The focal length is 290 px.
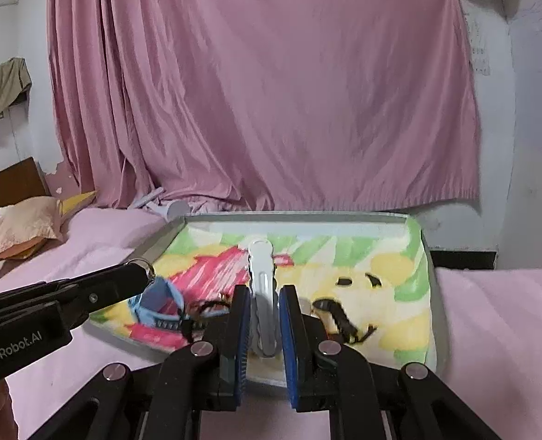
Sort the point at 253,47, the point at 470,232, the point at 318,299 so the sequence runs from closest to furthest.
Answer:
the point at 318,299, the point at 253,47, the point at 470,232

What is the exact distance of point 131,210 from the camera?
3.918 ft

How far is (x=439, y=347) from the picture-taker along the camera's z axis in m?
0.16

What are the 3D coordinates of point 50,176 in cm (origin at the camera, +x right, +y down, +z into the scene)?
(-201.0, -40.6, 200.4)

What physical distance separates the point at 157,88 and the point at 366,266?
1.38 meters

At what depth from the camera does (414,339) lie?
19.9 cm

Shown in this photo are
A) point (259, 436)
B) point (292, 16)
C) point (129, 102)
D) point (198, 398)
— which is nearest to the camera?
point (198, 398)

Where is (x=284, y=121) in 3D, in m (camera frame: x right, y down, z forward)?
(0.059, -0.419, 1.162)

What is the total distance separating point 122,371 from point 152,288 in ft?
0.73

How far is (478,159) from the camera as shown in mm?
964

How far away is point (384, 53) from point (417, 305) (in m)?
1.03

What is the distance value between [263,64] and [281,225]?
3.059 ft

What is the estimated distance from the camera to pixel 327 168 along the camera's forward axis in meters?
1.21

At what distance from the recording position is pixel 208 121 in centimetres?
122.5

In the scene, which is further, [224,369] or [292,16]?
[292,16]

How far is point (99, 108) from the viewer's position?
1.36 m

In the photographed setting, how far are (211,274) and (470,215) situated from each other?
125.6 centimetres

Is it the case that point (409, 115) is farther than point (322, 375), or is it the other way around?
point (409, 115)

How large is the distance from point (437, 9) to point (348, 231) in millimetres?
1059

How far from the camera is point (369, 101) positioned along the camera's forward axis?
1.02 m

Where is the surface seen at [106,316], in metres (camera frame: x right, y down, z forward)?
(-0.190, 0.112, 0.276)

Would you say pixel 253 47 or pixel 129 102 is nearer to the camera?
pixel 253 47

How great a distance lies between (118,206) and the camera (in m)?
1.46
